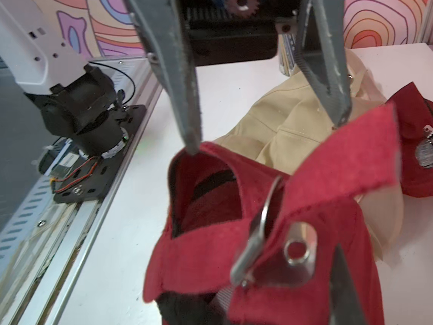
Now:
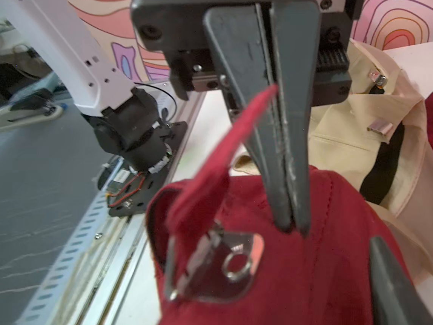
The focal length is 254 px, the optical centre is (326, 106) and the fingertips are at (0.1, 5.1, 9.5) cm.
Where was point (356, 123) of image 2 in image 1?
[322, 121]
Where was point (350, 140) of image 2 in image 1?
[316, 136]
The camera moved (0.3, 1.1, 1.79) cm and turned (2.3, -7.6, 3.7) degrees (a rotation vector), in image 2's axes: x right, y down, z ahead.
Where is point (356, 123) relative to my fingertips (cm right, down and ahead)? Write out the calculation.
Match in image 1: (322, 121)
Lens distortion: small
Without the rotation = (322, 121) rotated by (-2.3, 7.6, -3.7) degrees = (357, 131)
Disparity in y = 131 - 123 = 8 px, too small to triangulate
Estimated depth: about 32.7 cm
Right of the camera = (x - centre x) * depth / focal length = (356 - 326) * 32.7 / 254 = 3.9 cm
Down from the camera = (y - centre y) * depth / focal length = (123 - 106) * 32.7 / 254 = 2.2 cm
From the fingertips = (right, down, depth) - fingertips = (3.9, 2.2, 32.7) - (0.1, 5.1, 9.5) = (3.8, -2.9, 23.2) cm
Between the fingers? no
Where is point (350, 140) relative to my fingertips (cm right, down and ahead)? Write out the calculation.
Match in image 1: (316, 136)
Lens distortion: small
Without the rotation = (316, 136) rotated by (-2.3, 7.6, -3.7) degrees = (352, 146)
Disparity in y = 146 - 140 = 6 px, too small to triangulate
Estimated depth: about 33.0 cm
Right of the camera: about 3.2 cm
Down from the camera: about 4.2 cm
From the fingertips = (right, down, depth) - fingertips = (3.2, 4.2, 33.0) - (0.1, 5.1, 9.5) = (3.1, -0.9, 23.5) cm
Between the fingers? no
